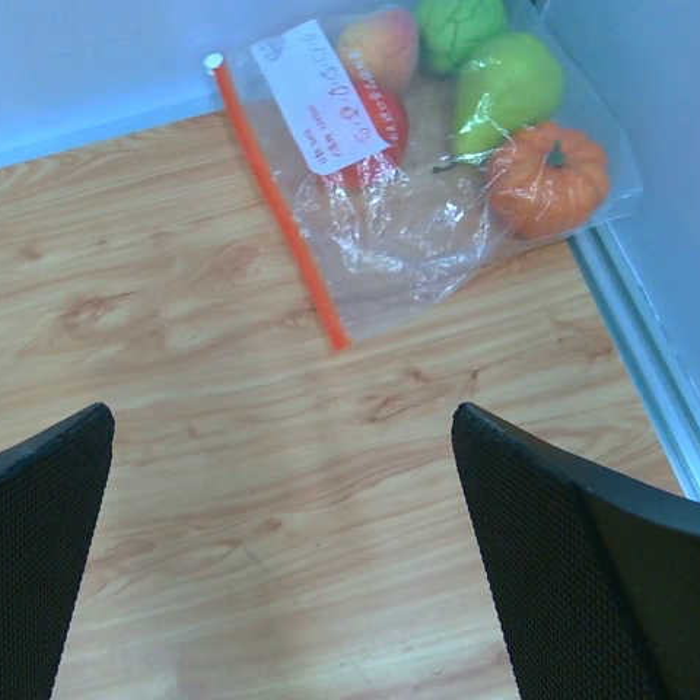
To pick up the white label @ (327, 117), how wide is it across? 5.2 centimetres, roughly.
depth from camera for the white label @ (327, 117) 38.7 centimetres.
